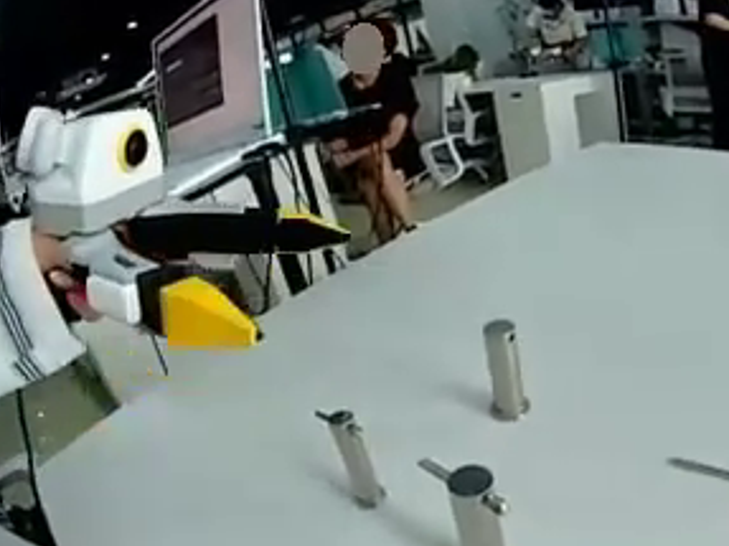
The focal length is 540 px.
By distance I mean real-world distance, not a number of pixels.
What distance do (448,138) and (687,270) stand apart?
2257 millimetres

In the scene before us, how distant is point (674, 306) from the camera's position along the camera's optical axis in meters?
0.407

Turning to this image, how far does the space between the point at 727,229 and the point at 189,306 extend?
58.8 centimetres

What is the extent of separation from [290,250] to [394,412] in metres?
0.135

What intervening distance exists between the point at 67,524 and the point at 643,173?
90.4 centimetres

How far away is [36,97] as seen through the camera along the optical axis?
431.9 centimetres

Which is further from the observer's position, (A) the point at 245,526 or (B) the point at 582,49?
(B) the point at 582,49

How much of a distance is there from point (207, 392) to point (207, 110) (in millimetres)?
466

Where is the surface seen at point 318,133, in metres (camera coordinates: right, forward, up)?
(-0.168, 1.914, 0.512)

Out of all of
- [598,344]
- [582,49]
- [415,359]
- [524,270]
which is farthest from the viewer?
[582,49]

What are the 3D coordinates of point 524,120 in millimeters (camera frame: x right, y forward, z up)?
(1040, 3435, 1062)

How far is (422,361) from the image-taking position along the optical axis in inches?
16.76

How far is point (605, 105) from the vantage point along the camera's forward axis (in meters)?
3.625

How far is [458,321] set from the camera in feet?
1.557

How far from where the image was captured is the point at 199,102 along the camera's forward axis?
0.778 metres

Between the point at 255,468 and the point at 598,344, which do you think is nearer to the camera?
the point at 255,468

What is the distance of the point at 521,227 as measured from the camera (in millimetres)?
669

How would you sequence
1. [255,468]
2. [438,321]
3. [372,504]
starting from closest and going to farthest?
[372,504], [255,468], [438,321]

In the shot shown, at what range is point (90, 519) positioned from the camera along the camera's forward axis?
344 millimetres

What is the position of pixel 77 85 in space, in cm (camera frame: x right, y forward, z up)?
(-275.7, 449.8, 195.6)

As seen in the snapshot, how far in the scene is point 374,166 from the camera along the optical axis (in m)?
2.250

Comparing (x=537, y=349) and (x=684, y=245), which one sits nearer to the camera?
(x=537, y=349)

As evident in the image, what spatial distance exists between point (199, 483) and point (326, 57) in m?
1.738
